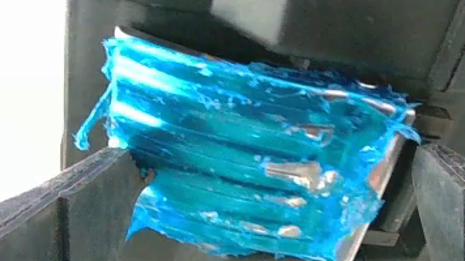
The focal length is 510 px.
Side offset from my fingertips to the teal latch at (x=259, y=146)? Left 0.004 meters.
